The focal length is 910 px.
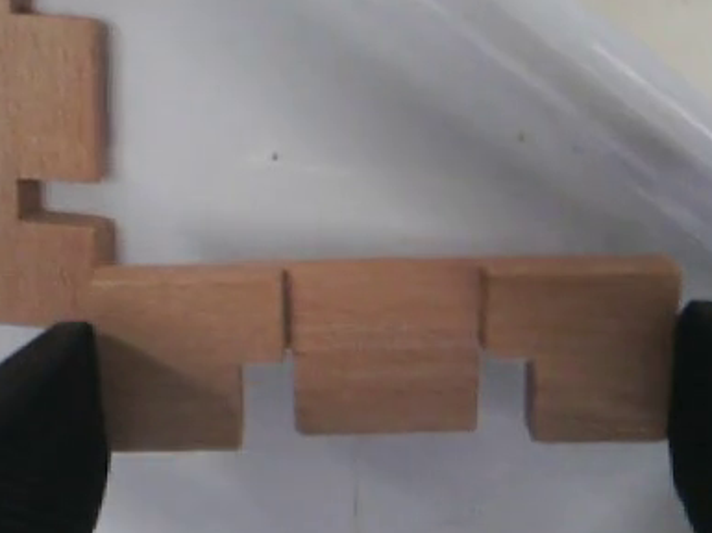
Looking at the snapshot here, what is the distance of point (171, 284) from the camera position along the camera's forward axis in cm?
11.6

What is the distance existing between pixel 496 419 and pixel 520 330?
0.04m

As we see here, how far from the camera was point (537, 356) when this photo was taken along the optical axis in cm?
11.8

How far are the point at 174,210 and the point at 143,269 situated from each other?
0.096 feet

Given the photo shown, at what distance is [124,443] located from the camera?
12.4 cm

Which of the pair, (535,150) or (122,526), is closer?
(535,150)

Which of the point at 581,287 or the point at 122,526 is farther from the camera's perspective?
the point at 122,526

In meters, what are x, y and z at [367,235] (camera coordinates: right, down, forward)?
(0.002, -0.005, 0.143)

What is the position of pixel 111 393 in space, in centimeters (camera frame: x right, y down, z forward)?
(-3.2, 1.6, 12.1)

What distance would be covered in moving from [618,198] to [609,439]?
0.116ft

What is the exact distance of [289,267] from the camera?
4.64 inches

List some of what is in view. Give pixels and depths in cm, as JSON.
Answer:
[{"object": "held slat", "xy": [383, 343], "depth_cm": 12.0}]

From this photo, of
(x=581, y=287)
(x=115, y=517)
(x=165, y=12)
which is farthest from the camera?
(x=115, y=517)

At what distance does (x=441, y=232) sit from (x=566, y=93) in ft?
0.09

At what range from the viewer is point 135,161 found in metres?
0.14

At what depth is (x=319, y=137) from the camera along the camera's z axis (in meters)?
0.14

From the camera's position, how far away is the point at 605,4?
12.7cm

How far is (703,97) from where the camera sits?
128 millimetres
